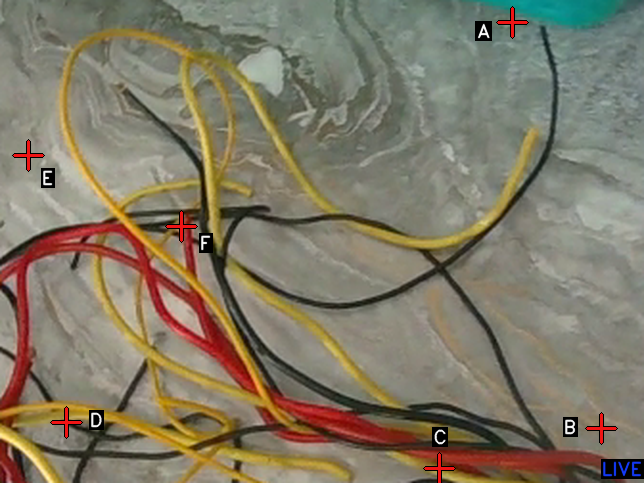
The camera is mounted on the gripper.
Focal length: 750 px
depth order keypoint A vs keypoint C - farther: Keypoint A
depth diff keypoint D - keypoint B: 0.03 meters
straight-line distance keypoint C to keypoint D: 0.12 meters
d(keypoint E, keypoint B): 0.22 meters
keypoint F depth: 0.25 meters
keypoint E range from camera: 0.28 meters
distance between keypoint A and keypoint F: 0.13 meters
